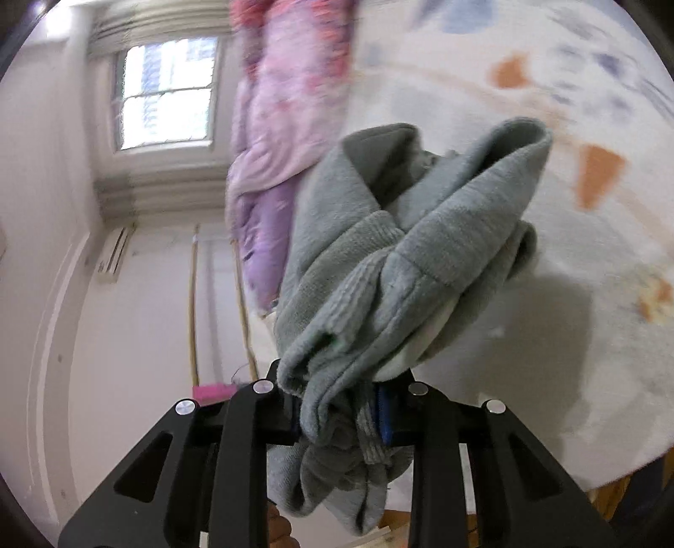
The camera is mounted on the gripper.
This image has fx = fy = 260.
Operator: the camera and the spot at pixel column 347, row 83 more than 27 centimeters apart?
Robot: yes
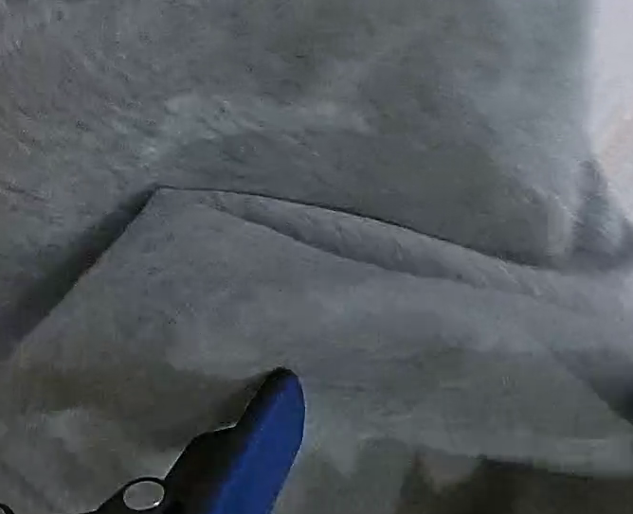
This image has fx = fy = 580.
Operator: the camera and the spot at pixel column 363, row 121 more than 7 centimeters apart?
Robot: yes
